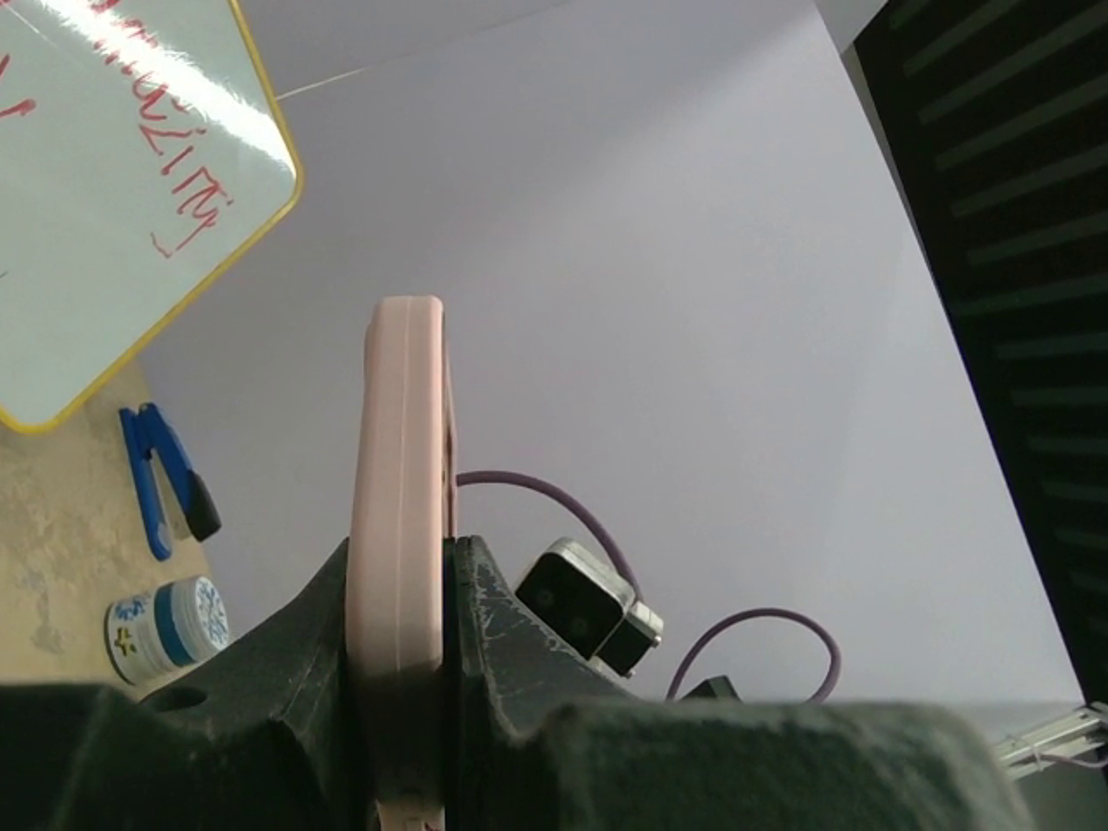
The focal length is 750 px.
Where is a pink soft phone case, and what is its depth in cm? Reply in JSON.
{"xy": [402, 520], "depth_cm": 9.7}
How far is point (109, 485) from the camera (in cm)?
63.6
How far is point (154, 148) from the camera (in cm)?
46.4
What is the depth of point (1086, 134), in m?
1.79
